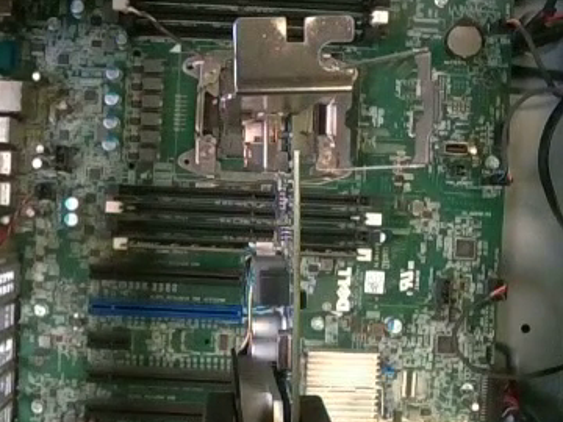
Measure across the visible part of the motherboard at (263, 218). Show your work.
Real size: about 28.8 cm
Edges: (14, 218), (502, 218)
Size in the image = 502 - 14 = 488 px
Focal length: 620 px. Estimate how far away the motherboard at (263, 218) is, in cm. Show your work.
Depth = focal length * real size / size in the image = 620 * 28.8 / 488 = 36.6 cm
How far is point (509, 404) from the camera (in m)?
0.364
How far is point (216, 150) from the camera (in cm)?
35.9
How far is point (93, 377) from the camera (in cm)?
36.2
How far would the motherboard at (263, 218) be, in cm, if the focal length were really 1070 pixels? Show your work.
Depth = focal length * real size / size in the image = 1070 * 28.8 / 488 = 63.1 cm
